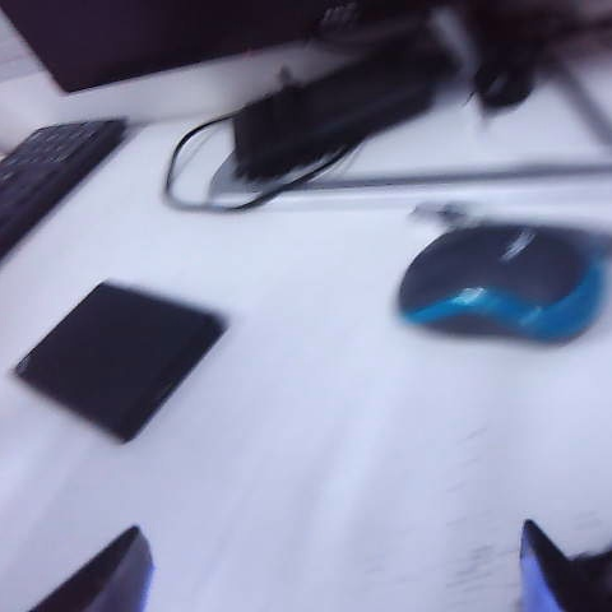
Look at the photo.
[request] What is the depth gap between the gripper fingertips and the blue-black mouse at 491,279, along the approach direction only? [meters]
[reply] 0.141 m
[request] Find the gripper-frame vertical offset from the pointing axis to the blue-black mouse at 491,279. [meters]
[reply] Down 0.031 m
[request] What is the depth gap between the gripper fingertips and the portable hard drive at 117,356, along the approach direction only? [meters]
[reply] 0.201 m
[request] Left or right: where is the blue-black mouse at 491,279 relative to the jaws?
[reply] Right
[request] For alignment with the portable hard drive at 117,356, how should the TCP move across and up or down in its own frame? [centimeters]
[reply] Left 15.1 cm, down 11.6 cm
